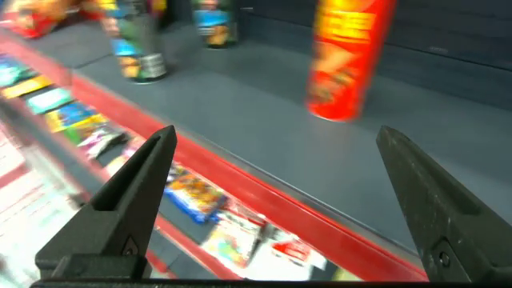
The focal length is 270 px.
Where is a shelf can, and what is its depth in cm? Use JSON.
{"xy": [219, 18], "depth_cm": 48.4}
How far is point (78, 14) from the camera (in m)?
0.689
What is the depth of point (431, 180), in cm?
9.4
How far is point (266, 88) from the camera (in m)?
0.420
